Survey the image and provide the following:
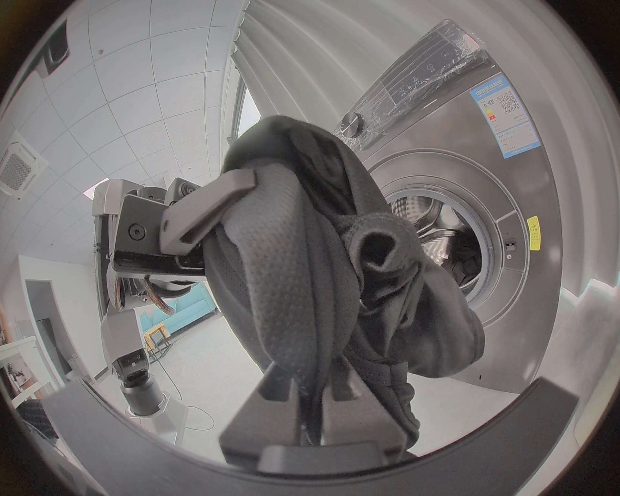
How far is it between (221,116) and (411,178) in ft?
9.965

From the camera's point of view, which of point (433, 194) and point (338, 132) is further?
point (338, 132)

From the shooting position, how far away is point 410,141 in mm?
244

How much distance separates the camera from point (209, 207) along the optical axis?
68 mm

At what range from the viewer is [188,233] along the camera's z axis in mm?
77

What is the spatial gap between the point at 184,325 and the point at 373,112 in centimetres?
398.8

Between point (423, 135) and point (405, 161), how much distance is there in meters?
0.063

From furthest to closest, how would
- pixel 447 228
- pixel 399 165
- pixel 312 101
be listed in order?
pixel 312 101, pixel 447 228, pixel 399 165

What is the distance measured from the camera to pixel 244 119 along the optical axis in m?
2.016

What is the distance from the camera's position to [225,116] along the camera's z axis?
2.050 m

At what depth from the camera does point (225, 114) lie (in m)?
2.026

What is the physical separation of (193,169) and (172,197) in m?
3.849

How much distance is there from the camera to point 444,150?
0.676ft

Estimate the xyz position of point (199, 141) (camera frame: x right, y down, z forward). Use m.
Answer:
(-1.903, -1.822, 2.248)

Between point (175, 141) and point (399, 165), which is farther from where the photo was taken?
point (175, 141)

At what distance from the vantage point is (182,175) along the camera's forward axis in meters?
2.705

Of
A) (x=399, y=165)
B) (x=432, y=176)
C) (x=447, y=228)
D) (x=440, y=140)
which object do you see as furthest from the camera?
(x=447, y=228)

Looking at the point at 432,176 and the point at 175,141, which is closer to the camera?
the point at 432,176

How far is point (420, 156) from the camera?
0.247 metres

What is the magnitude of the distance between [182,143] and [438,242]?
11.259 feet

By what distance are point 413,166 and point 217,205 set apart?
340 mm

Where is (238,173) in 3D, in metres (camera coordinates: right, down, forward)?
(-0.031, -0.032, 0.066)

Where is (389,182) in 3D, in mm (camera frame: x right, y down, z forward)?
(172, -142, 333)
